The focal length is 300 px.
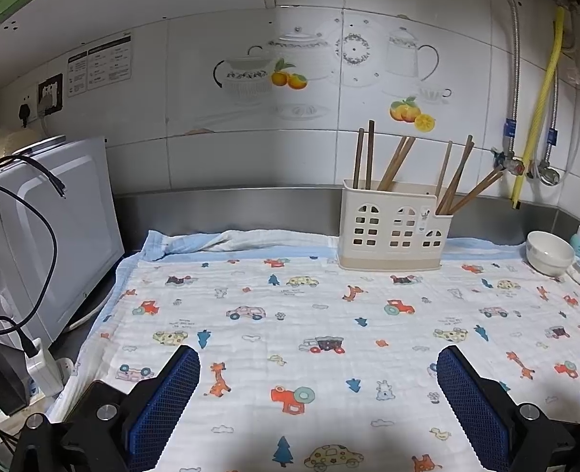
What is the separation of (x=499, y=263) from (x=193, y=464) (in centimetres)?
64.0

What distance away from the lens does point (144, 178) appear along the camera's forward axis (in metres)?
0.562

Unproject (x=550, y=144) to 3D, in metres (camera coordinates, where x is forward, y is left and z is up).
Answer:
(0.480, -0.604, 0.239)

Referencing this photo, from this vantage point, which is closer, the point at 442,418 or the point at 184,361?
the point at 184,361

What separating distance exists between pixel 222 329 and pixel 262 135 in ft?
1.162

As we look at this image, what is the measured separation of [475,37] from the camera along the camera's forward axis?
43.6cm

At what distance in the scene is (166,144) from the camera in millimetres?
536

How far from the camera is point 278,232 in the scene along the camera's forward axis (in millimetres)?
568

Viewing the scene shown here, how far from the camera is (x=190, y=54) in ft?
1.527

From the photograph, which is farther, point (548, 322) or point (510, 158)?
point (510, 158)

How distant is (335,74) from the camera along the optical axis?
0.492m

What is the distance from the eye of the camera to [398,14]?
0.433m

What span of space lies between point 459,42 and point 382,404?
660 mm

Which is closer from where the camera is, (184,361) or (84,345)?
(184,361)

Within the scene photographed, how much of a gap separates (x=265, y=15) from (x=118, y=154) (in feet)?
1.303

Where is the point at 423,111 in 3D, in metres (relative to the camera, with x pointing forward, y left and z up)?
(0.515, -0.258, 0.256)

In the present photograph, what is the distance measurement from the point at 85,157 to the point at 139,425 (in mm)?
485

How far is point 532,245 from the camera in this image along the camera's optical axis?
0.477 meters

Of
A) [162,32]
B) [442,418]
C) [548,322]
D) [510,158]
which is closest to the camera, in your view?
[442,418]

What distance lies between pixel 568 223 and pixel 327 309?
701 mm

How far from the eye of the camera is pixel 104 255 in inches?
18.45

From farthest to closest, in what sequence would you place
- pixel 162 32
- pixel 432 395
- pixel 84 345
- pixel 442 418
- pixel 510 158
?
1. pixel 510 158
2. pixel 162 32
3. pixel 84 345
4. pixel 432 395
5. pixel 442 418

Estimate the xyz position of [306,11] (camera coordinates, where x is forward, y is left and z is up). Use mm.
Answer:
(437, -18, 419)
